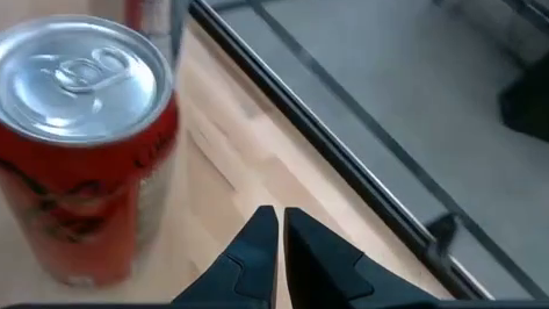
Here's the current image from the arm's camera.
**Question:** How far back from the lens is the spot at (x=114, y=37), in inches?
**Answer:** Approximately 4.9 inches.

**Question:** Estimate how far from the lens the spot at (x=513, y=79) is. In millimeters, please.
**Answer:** It's about 2476 millimeters away.

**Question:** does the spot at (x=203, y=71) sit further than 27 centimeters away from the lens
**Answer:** Yes.

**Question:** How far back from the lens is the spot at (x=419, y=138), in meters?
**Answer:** Somewhere near 1.894 meters.

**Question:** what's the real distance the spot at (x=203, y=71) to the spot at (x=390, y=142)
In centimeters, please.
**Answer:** Around 145.9 centimeters.

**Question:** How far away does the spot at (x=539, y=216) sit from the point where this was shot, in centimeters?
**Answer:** It's roughly 183.1 centimeters from the lens.

